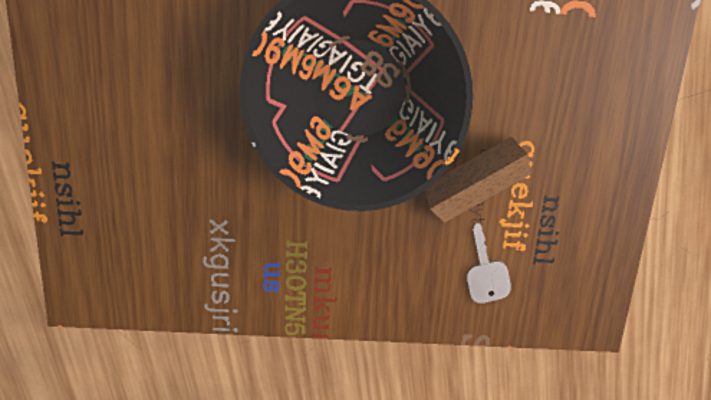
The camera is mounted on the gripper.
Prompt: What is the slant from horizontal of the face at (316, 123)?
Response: 54 degrees

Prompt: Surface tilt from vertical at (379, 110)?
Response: 90 degrees

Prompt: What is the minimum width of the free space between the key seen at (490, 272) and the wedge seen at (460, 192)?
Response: 10 millimeters

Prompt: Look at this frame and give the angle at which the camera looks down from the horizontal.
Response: 73 degrees

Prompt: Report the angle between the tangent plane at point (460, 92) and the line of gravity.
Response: 37 degrees

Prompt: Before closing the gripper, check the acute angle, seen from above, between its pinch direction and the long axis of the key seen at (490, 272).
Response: 78 degrees

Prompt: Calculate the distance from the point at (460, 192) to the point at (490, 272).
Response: 81 millimeters

